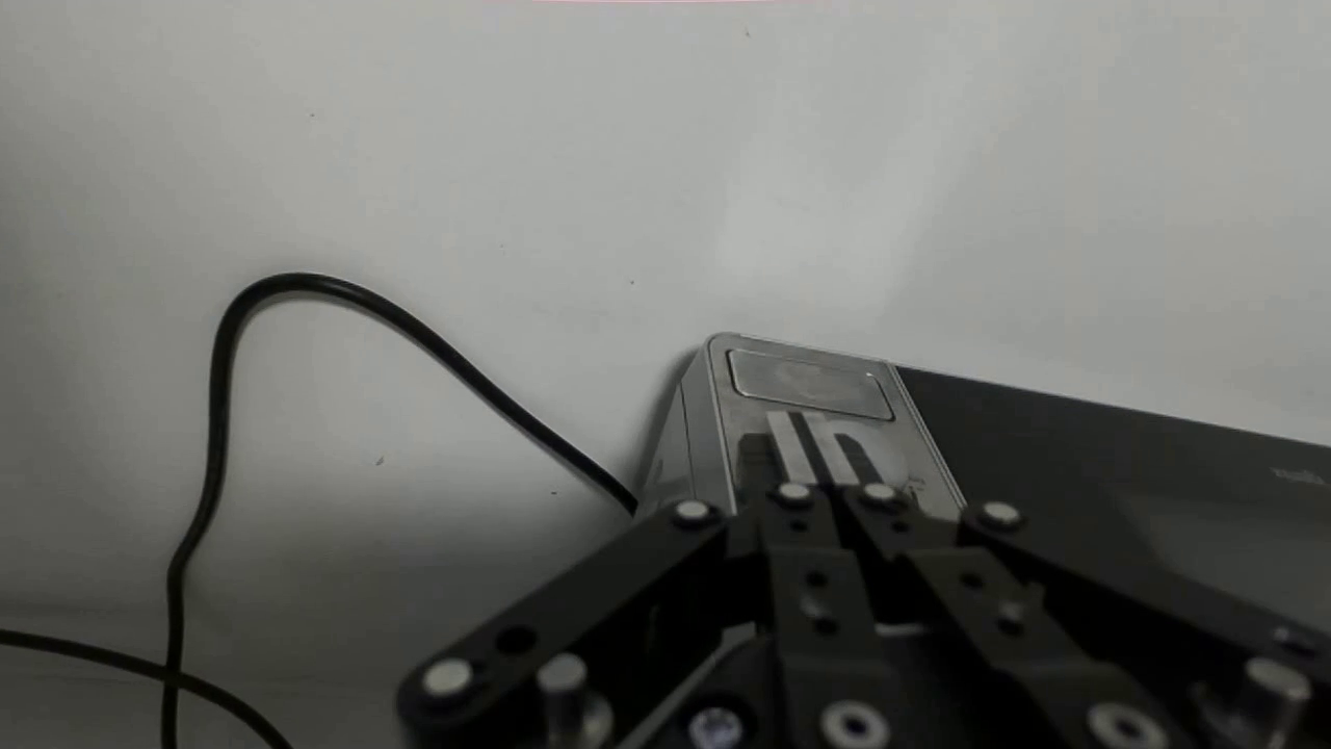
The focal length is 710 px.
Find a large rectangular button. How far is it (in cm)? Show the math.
Position in the image: (812, 382)
Edge pixels: (730, 371), (886, 398)
Apparent size = √((886 − 730)² + (398 − 371)²) = 158 px
True size ≈ 6.0 cm
Distance from the camera = focal length × true size / apparent size = 710 × 6.0 / 158 = 27.0 cm
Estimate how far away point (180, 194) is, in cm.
24.4
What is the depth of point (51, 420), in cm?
30.1
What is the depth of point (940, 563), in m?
0.101
